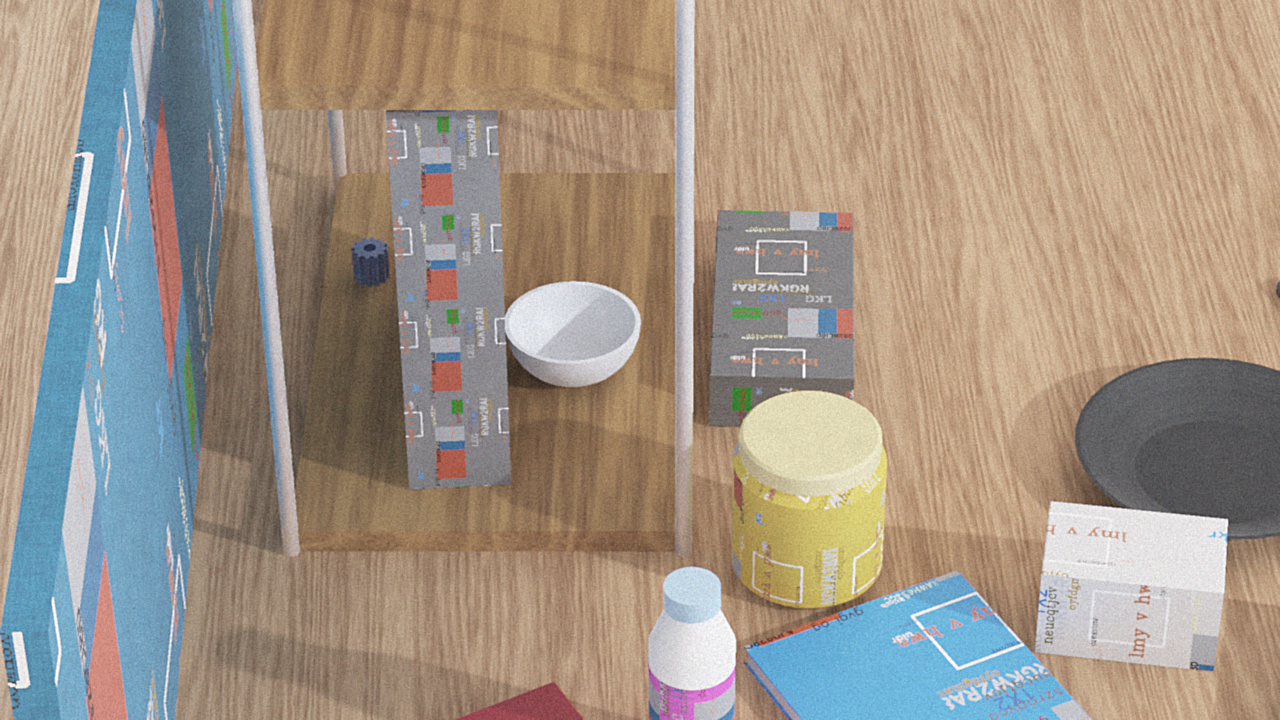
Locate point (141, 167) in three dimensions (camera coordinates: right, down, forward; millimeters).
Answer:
(-265, -102, 1822)

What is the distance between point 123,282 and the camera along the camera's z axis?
1.727 metres

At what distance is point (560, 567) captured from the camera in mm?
2001

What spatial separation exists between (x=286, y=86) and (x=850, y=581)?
43.5cm

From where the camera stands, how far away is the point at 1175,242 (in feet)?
7.394

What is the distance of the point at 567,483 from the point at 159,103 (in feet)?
1.097

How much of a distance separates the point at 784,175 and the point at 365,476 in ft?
1.399

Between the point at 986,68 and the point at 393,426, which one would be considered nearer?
the point at 393,426

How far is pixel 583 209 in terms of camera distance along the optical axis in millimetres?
2260

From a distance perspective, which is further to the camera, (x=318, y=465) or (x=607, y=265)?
(x=607, y=265)

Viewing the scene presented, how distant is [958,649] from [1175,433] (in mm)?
251

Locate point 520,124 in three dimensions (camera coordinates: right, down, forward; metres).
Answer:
(-0.083, -0.163, 2.369)

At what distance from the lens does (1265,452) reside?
6.804ft

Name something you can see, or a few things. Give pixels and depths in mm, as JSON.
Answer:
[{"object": "box", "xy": [780, 309], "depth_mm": 2129}, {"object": "bowl", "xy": [572, 332], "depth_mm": 2141}]

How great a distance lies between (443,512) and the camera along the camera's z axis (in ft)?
6.613

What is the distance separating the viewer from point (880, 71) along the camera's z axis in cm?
241.9

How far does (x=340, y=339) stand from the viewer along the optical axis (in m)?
2.149

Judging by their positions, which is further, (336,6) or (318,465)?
(318,465)
